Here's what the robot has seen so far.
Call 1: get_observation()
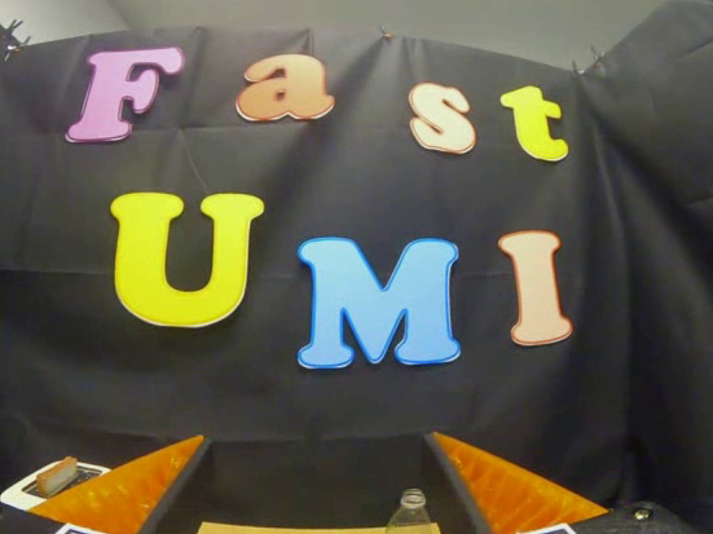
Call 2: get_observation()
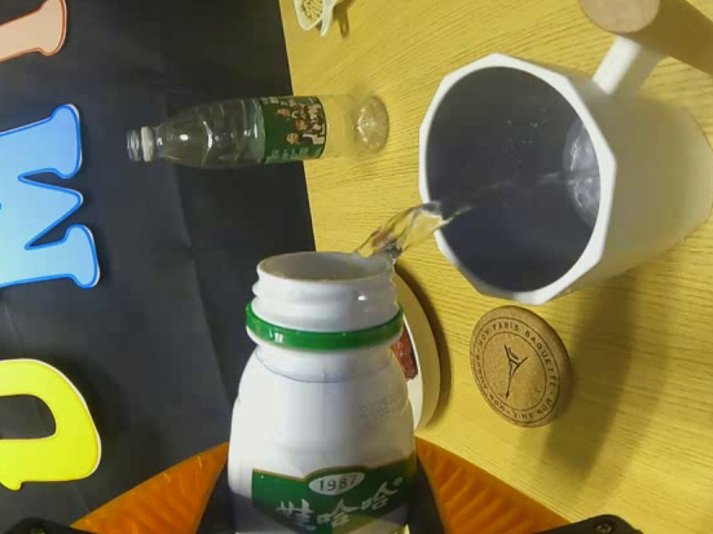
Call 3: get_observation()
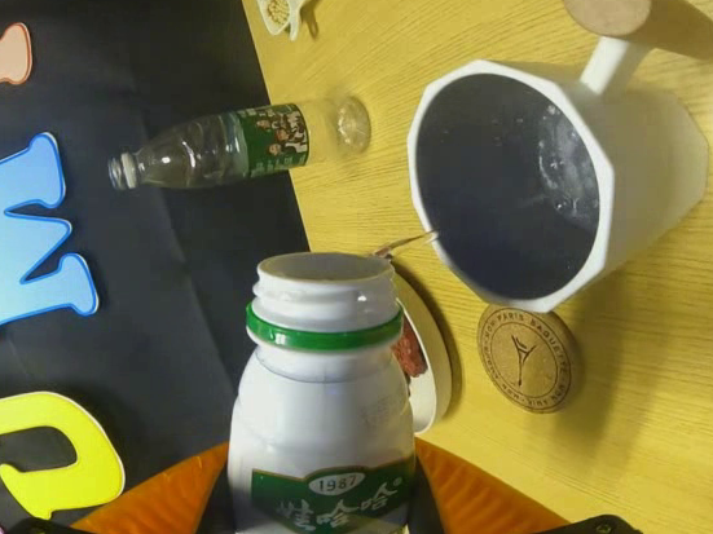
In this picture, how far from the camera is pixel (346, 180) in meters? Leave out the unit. 0.446
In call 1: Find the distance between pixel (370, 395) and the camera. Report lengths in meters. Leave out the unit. 0.809
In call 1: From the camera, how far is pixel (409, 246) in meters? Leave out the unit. 0.898
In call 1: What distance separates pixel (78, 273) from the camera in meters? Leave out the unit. 0.746
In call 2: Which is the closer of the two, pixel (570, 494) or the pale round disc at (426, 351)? pixel (570, 494)
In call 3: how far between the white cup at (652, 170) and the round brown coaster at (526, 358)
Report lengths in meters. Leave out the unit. 0.203
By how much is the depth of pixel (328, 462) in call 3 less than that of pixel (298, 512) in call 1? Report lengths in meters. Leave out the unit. 0.626
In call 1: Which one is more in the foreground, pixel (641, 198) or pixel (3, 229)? pixel (3, 229)
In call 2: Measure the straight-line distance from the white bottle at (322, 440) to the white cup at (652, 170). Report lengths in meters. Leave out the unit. 0.125
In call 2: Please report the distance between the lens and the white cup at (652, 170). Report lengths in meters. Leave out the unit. 0.099
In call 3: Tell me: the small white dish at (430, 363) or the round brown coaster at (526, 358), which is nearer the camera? round brown coaster
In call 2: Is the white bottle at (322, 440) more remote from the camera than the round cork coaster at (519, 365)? No
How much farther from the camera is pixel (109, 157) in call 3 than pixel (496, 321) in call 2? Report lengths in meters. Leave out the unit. 0.309
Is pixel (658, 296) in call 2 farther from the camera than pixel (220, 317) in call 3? No
